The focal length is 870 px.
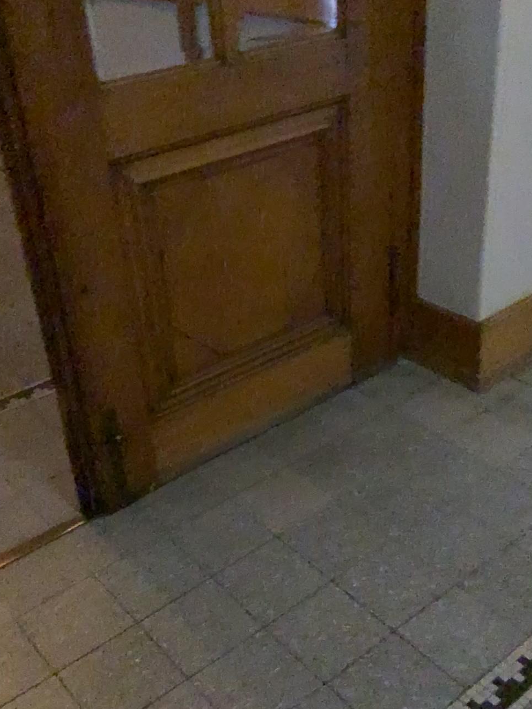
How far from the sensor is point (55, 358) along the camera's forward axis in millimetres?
2037

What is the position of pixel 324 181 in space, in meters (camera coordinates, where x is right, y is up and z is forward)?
(0.16, 0.48, 2.39)

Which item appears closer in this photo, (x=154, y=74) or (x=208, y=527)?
(x=154, y=74)

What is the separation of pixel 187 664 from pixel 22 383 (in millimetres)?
1342

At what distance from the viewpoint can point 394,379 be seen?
108 inches

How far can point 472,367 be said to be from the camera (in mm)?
2653

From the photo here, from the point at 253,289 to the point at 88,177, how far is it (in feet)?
1.97

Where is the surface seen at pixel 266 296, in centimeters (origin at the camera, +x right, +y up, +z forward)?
(0, 16, 240)

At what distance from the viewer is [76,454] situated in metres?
2.21

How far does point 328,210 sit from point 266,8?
4.68ft

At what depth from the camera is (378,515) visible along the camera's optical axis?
7.30ft

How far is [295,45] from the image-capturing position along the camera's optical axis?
7.11ft

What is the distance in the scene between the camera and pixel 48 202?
1.85m

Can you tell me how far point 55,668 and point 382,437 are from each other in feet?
3.57

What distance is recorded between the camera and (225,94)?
2059 mm

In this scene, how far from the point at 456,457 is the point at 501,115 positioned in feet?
3.09

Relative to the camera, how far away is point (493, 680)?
5.78 ft

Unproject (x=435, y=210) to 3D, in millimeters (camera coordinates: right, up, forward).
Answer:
(503, 428, 2572)

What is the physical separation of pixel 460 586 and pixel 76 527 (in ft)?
3.19
